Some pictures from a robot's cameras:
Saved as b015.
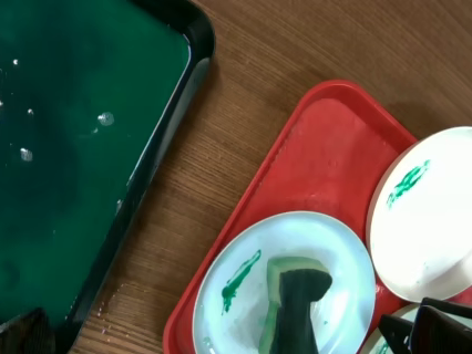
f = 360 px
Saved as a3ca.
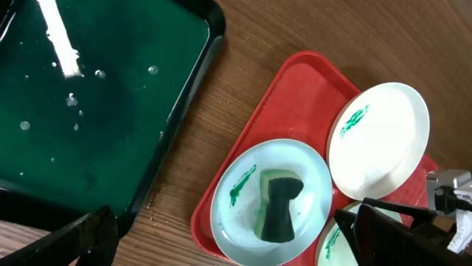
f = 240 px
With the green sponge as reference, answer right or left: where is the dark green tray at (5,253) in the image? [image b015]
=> Left.
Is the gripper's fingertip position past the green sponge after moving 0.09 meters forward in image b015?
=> No.
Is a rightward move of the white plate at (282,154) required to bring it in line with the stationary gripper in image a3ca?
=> No.
